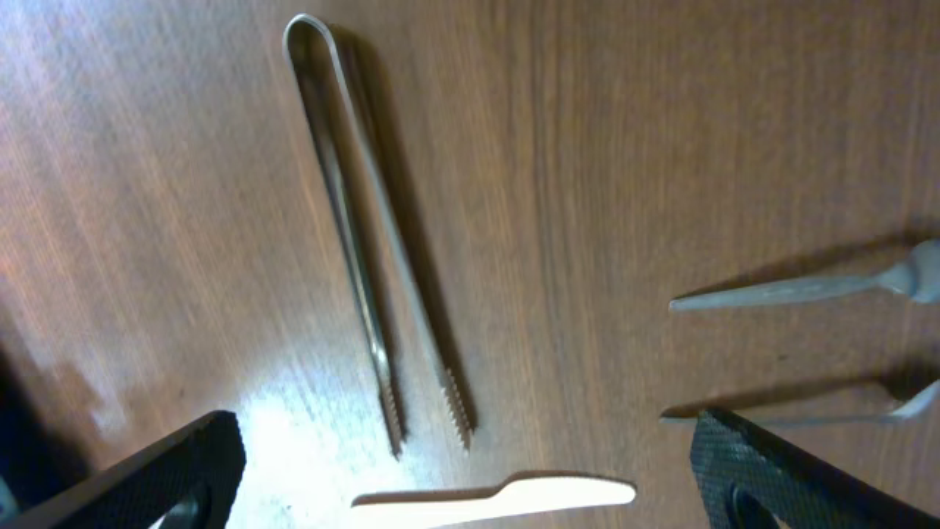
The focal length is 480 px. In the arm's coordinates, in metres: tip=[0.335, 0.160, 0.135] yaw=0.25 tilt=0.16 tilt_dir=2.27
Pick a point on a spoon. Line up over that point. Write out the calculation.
Spoon: pixel (912, 278)
Where the gripper would land: (490, 243)
Offset right in the image ≈ 0.198 m
Offset up in the image ≈ -0.010 m
Image right, in the arm's axes = (cos(yaw), sin(yaw)) = (cos(0.25), sin(0.25)) = (0.969, 0.247)
Image up, in the arm's axes = (-sin(yaw), cos(yaw)) = (-0.247, 0.969)
Move = offset right × image right + offset up × image up = 0.198 × (0.969, 0.247) + (-0.010) × (-0.247, 0.969) = (0.194, 0.039) m
Target = tip + move = (0.335, 0.160) + (0.194, 0.039) = (0.529, 0.199) m
Distance to move = √(0.194² + 0.039²) = 0.198 m
Lined up before the move (within 0.02 m)? 0.198 ≥ 0.02, so no
